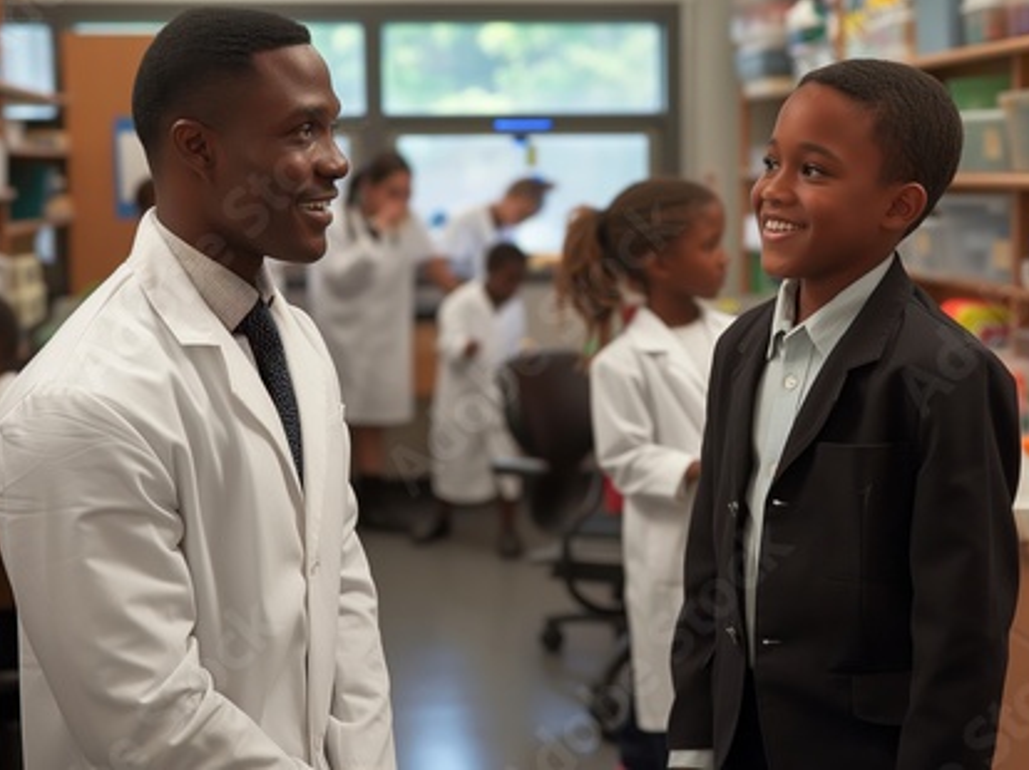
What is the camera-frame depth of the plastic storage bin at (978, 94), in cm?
380.7
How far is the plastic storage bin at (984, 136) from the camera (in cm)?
367.4
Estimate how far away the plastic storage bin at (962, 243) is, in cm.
390.0
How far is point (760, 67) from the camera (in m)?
5.641
